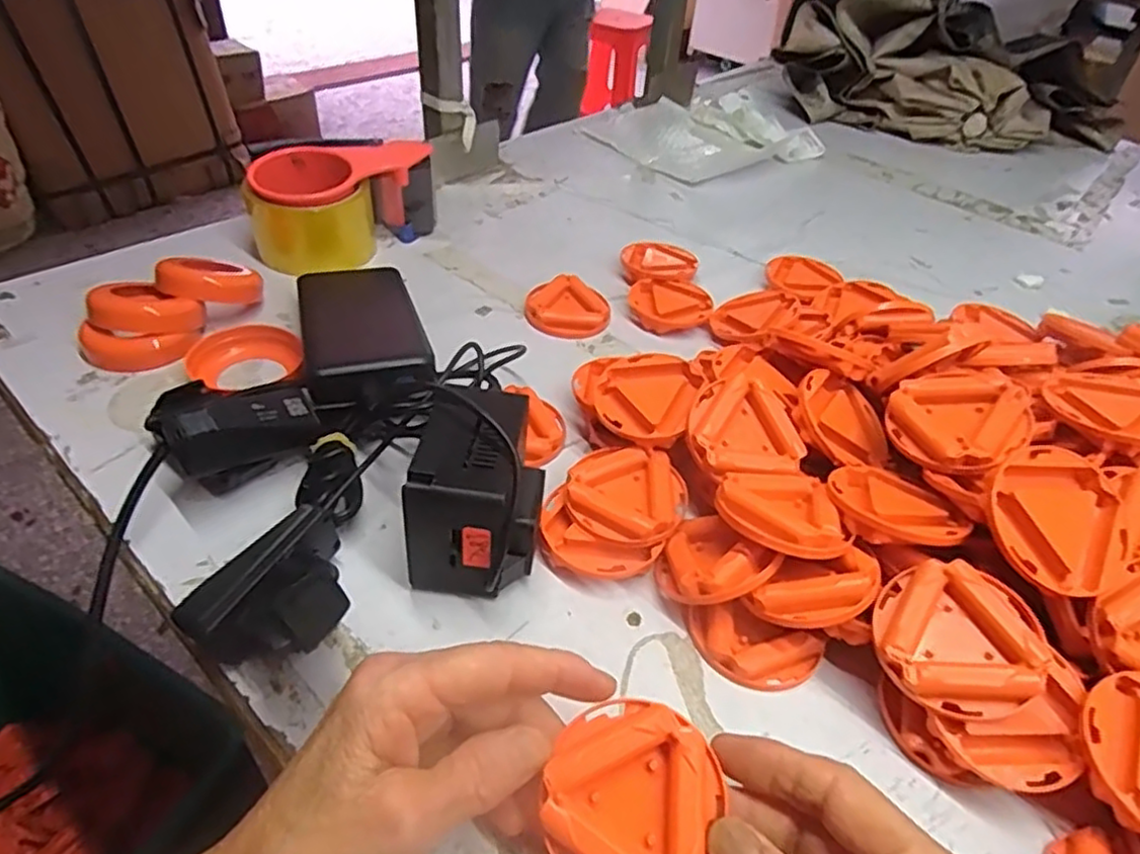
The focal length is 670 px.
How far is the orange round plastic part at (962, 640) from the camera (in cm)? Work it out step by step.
Opposite edges: (875, 651), (1053, 651)
Actual size ≈ 7.4 cm
Size in pixels = 1053 - 875 = 178 px
Depth = focal length × actual size / size in pixels = 670 × 7.4 / 178 = 27.9 cm
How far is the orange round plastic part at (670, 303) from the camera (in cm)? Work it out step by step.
Opposite edges: (627, 301), (713, 309)
Actual size ≈ 6.6 cm
Size in pixels = √((713 - 627)² + (309 - 301)²) = 86 px
Depth = focal length × actual size / size in pixels = 670 × 6.6 / 86 = 51.4 cm
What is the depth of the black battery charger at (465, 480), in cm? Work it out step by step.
Opposite edges: (473, 387), (473, 596)
Actual size ≈ 10.1 cm
Size in pixels = 596 - 387 = 209 px
Depth = focal length × actual size / size in pixels = 670 × 10.1 / 209 = 32.4 cm
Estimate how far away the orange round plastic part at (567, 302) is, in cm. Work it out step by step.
Opposite edges: (523, 308), (610, 308)
Actual size ≈ 6.5 cm
Size in pixels = 610 - 523 = 87 px
Depth = focal length × actual size / size in pixels = 670 × 6.5 / 87 = 50.1 cm
